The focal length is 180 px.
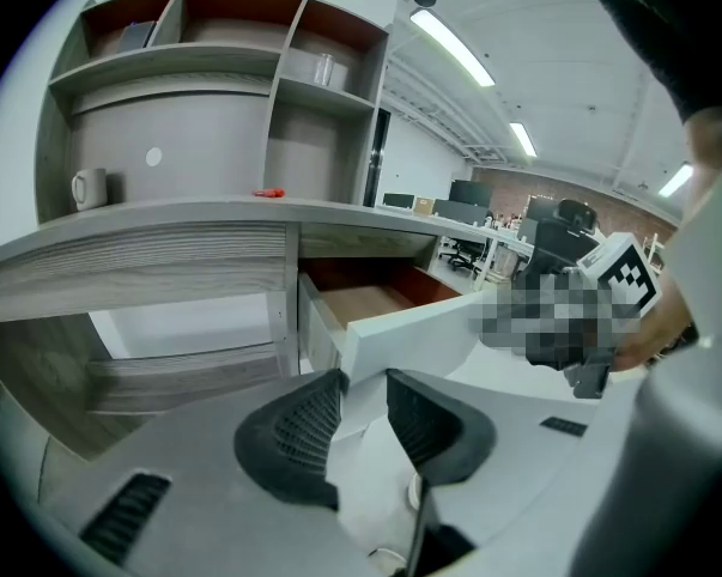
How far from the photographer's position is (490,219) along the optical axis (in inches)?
73.69

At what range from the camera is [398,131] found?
114.13 inches

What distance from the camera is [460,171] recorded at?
4.054 metres

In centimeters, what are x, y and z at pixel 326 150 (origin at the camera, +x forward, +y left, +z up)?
(45.3, 10.6, 41.2)

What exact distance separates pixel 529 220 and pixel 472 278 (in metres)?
1.280

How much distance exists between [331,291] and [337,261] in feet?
0.223

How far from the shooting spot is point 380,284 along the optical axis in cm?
29.5

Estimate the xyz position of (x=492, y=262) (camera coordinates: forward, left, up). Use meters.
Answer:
(2.033, -1.724, 0.330)

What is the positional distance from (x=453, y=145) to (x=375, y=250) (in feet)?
17.189

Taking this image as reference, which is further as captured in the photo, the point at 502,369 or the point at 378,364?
the point at 502,369

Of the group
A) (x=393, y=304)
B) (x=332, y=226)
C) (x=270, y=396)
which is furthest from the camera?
(x=393, y=304)

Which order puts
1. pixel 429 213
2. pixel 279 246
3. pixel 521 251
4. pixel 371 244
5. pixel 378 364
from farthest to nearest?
1. pixel 429 213
2. pixel 521 251
3. pixel 371 244
4. pixel 279 246
5. pixel 378 364

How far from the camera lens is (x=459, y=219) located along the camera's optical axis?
2.103 metres

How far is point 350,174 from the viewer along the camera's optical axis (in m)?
0.477

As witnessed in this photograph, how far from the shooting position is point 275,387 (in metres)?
0.081

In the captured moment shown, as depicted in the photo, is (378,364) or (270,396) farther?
(378,364)

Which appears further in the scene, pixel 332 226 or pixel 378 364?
pixel 332 226

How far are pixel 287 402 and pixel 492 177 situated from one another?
6.107 metres

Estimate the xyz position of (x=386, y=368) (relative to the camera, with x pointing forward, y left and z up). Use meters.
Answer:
(0.110, -0.016, -0.051)

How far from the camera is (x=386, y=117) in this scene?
2.660 meters

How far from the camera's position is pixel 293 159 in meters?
0.425

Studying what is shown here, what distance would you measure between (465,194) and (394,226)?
263.3cm

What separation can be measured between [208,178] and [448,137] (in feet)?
15.410
